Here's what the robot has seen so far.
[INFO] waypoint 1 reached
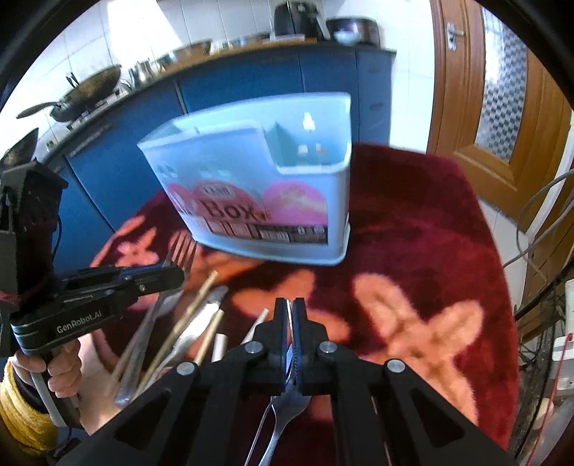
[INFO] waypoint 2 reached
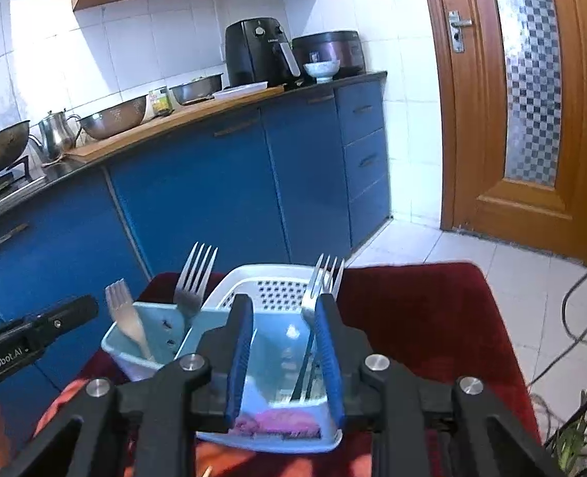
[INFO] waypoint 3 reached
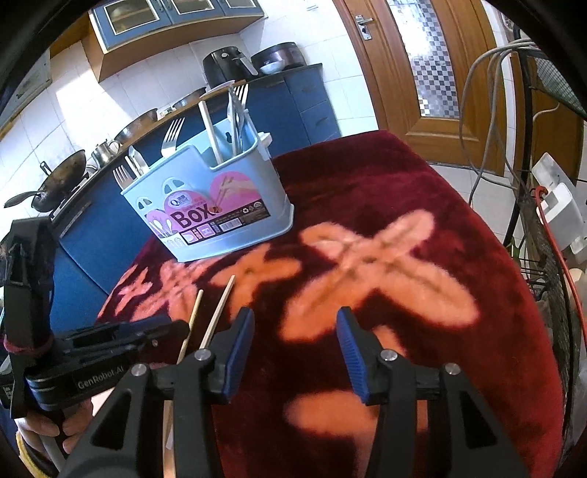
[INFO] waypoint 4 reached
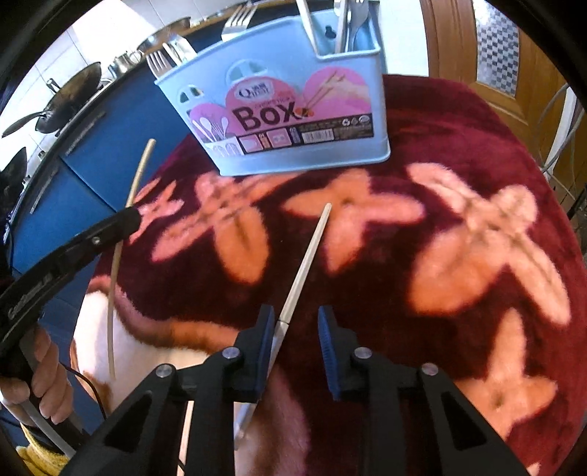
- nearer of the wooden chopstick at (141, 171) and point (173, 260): wooden chopstick at (141, 171)
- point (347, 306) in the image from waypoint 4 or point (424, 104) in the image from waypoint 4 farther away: point (424, 104) in the image from waypoint 4
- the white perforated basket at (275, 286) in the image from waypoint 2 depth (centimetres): 39.9
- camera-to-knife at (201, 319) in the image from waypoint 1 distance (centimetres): 18.3
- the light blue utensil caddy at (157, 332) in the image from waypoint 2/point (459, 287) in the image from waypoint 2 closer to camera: light blue utensil caddy at (157, 332) in the image from waypoint 2
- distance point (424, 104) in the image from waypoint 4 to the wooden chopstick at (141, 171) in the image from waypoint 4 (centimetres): 33.7
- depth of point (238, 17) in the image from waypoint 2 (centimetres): 122.9
